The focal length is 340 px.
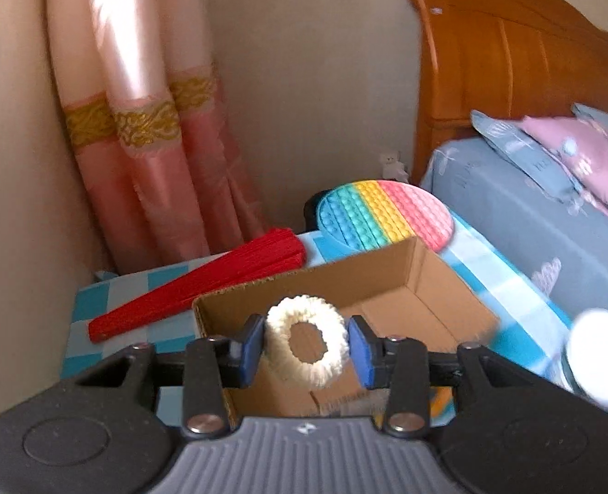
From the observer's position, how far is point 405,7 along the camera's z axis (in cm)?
88.8

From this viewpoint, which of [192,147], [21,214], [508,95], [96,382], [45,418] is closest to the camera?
[45,418]

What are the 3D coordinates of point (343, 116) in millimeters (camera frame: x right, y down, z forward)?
(133, -433, 1083)

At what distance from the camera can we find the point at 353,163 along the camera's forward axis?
1.203 meters

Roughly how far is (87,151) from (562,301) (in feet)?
3.219

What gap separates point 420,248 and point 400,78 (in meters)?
0.940

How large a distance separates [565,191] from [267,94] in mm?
916

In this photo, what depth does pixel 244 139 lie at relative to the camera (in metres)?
1.027

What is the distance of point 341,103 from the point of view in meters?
1.052

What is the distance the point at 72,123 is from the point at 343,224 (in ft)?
1.395

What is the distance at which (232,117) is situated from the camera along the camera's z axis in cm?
97.2

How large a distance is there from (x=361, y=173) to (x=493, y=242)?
1.856 feet

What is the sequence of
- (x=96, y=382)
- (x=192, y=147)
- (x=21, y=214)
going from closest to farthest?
1. (x=96, y=382)
2. (x=21, y=214)
3. (x=192, y=147)

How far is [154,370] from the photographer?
8.7cm

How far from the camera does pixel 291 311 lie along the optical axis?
156mm

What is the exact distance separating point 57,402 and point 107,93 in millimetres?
444

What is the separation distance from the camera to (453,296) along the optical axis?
30.0 cm

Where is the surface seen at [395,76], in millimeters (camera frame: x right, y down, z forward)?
(310, -577, 1035)

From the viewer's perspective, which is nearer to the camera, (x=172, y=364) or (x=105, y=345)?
(x=172, y=364)

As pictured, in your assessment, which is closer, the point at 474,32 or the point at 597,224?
the point at 597,224

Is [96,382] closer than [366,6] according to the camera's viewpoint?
Yes

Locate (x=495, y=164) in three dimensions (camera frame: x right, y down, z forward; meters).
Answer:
(0.572, -0.246, 0.890)

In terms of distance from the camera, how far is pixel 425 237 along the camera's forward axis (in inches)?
17.19
